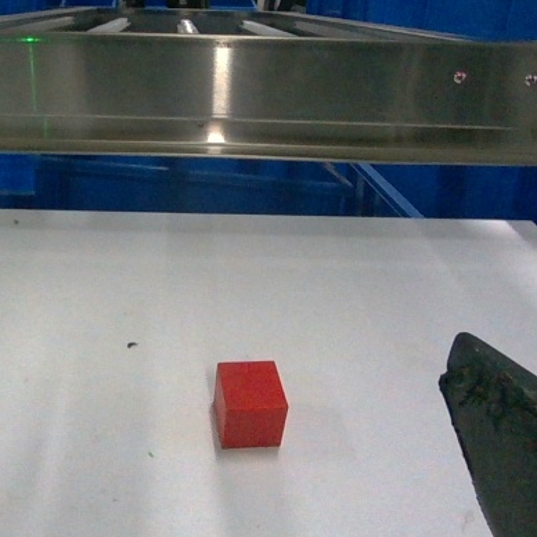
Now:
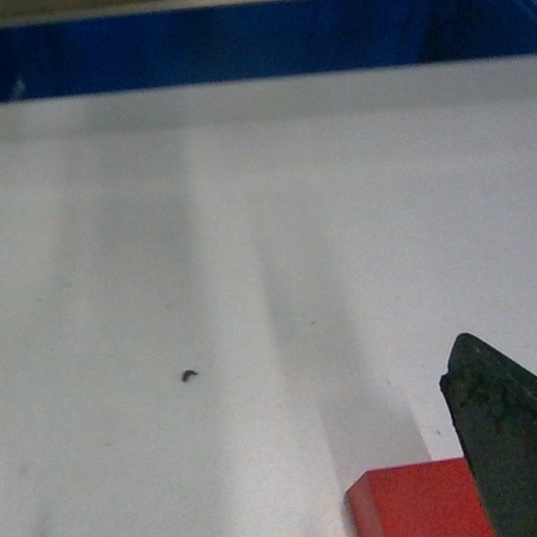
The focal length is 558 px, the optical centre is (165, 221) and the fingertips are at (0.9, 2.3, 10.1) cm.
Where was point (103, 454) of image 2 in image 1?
[76, 375]
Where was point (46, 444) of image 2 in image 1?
[41, 369]
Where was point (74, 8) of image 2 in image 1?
[85, 150]
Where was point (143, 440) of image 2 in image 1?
[99, 371]
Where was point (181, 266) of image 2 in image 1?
[136, 296]
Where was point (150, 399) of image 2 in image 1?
[107, 353]
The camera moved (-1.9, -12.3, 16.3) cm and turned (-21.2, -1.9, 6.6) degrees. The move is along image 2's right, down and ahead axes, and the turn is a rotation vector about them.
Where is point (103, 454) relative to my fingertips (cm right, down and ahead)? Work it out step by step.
In image 1: (76, 375)
Lens distortion: small
Corrected for the turn = (76, 375) rotated by (21.2, 1.9, -6.6) degrees = (104, 173)
Parallax in y = 173 - 454 = -281 px
Pixels from centre = 173 - 221 = -48 px
Depth = (focal length × move down - pixels from centre × move ahead) / parallax = (558 × (-12.3) - (-48) × 16.3) / (-281) = (-6863.4 - (-782.4)) / (-281) = -6081 / (-281) = 21.6 cm
Right of the camera = (x - centre x) × depth / focal length = (103 - 165) × 21.6 / 558 = -2.4 cm
Down from the camera = (y - centre y) × depth / focal length = (454 - 221) × 21.6 / 558 = 9.0 cm
From the fingertips = (right, down, depth) - fingertips = (-2.4, 9.0, 21.6) - (0.9, 2.3, 10.1) = (-3.3, 6.7, 11.5) cm
Between the fingers? no
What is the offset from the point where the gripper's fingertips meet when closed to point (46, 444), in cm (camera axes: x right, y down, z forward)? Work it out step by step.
In image 1: (41, 369)
Lens distortion: small
Corrected for the turn = (41, 369) rotated by (21.2, 1.9, -6.6) degrees = (69, 171)
Parallax in y = 171 - 444 = -273 px
Pixels from centre = 171 - 221 = -50 px
Depth = (focal length × move down - pixels from centre × move ahead) / parallax = (558 × (-12.3) - (-50) × 16.3) / (-273) = (-6863.4 - (-815)) / (-273) = -6048.4 / (-273) = 22.2 cm
Right of the camera = (x - centre x) × depth / focal length = (46 - 165) × 22.2 / 558 = -4.7 cm
Down from the camera = (y - centre y) × depth / focal length = (444 - 221) × 22.2 / 558 = 8.9 cm
From the fingertips = (right, down, depth) - fingertips = (-4.7, 8.9, 22.2) - (0.9, 2.3, 10.1) = (-5.6, 6.6, 12.1) cm
Between the fingers? no
